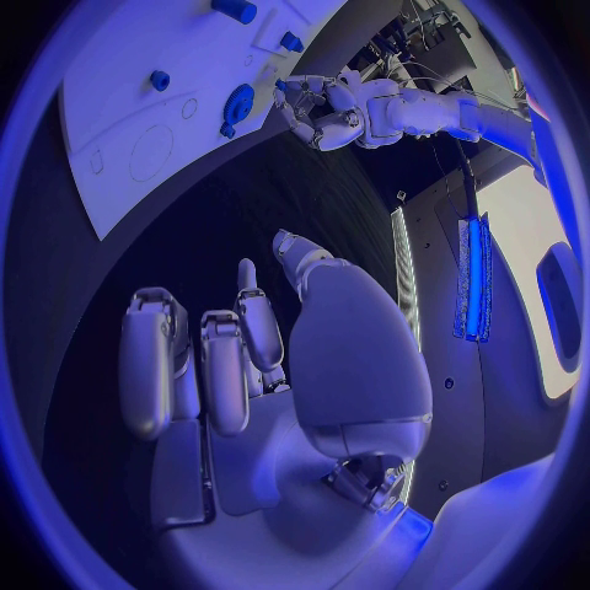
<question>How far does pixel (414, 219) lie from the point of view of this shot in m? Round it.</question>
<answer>about 2.2 m</answer>
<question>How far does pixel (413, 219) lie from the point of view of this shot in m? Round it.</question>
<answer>about 2.2 m</answer>
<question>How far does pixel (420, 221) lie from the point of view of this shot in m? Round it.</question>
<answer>about 2.0 m</answer>
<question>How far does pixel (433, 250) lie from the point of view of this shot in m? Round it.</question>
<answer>about 1.7 m</answer>
